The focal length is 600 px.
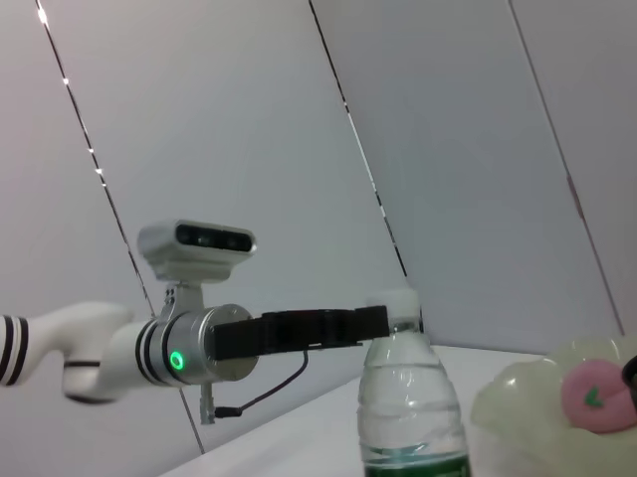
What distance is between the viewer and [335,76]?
98.5cm

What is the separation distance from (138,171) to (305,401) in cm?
42.3

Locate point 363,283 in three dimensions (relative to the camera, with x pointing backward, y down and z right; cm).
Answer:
(-97.8, 7.2, 6.3)

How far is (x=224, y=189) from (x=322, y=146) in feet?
0.585

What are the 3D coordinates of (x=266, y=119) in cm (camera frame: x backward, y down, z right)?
(-93.7, -18.7, -9.2)

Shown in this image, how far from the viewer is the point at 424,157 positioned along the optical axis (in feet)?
2.777

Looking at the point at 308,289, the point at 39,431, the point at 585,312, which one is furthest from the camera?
the point at 308,289

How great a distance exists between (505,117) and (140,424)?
62.4 centimetres

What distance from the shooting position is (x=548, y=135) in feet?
2.096

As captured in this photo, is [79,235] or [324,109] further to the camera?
[324,109]

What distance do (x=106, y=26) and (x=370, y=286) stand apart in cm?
55.2

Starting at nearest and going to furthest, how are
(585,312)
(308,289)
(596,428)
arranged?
(596,428) → (585,312) → (308,289)

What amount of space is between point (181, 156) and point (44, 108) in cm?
18.8

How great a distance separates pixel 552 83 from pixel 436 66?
0.184m

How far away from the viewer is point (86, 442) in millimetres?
812

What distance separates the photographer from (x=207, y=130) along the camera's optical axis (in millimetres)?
901

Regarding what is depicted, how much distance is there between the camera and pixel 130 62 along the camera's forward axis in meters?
0.866

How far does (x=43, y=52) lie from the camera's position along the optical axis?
824 millimetres

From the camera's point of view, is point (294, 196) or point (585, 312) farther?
point (294, 196)

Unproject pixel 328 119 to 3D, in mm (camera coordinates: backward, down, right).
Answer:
(-978, -195, 6)

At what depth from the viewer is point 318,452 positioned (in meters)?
0.706

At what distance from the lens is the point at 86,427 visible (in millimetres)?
813
